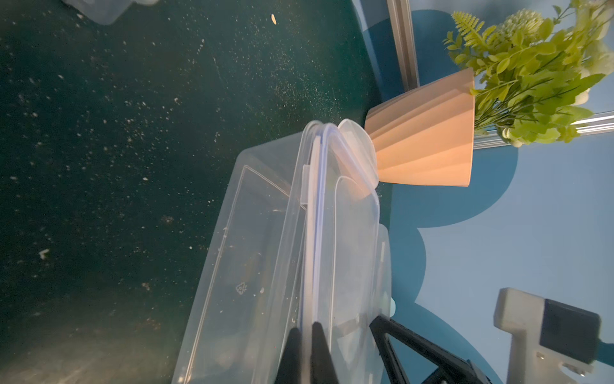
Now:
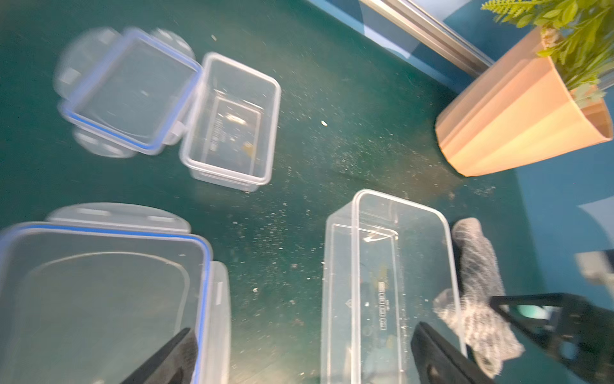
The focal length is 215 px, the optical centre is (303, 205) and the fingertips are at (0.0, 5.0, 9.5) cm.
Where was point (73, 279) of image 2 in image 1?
out of view
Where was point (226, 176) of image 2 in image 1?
out of view
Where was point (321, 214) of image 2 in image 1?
[235, 145]
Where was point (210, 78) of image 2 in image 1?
out of view
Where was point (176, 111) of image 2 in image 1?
out of view
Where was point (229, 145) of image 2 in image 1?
out of view
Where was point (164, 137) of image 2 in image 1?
out of view
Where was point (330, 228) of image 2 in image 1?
[239, 170]
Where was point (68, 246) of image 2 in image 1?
out of view
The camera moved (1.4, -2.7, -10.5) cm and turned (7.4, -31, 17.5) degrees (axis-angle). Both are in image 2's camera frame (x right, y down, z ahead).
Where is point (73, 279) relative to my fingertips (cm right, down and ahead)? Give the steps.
Match in image 1: out of view, so can't triangulate
Depth by eye ≈ 18.0 cm
Right of the camera ≈ -19.4 cm
Down from the camera ≈ 5.8 cm
Offset = (right, down, depth) − fingertips = (-19.4, 5.8, 18.0) − (0.0, 5.0, 9.5) = (-19.4, 0.8, 8.5) cm
Would the fingertips close on that exact spot? no
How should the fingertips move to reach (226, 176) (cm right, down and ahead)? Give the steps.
Match in image 1: out of view, so can't triangulate
Depth by eye ≈ 21.4 cm
Right of the camera ≈ -7.7 cm
Down from the camera ≈ -2.7 cm
Offset = (right, down, depth) − fingertips = (-7.7, -2.7, 21.4) − (0.0, 5.0, 9.5) = (-7.7, -7.7, 11.9) cm
Would the fingertips close on that exact spot? no
